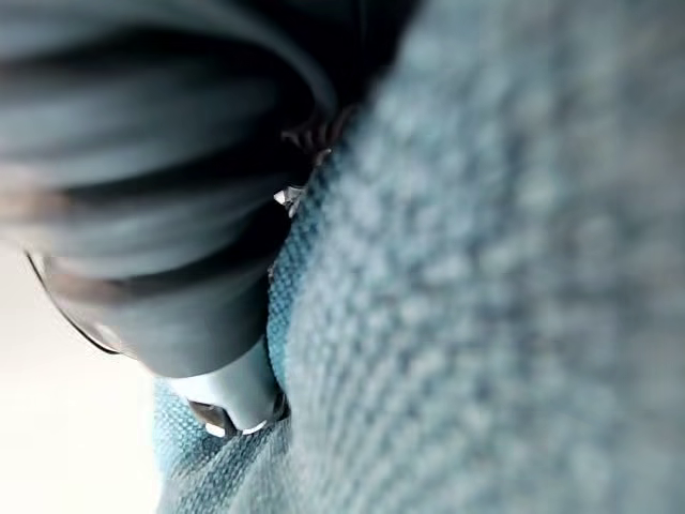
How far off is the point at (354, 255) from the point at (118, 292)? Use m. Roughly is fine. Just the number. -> 0.05
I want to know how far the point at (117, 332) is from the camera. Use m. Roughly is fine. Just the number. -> 0.07
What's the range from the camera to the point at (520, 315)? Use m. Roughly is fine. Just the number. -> 0.05
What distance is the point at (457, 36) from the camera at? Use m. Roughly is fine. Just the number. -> 0.05
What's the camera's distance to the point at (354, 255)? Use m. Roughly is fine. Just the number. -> 0.06
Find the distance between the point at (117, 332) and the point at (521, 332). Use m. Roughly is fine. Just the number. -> 0.08
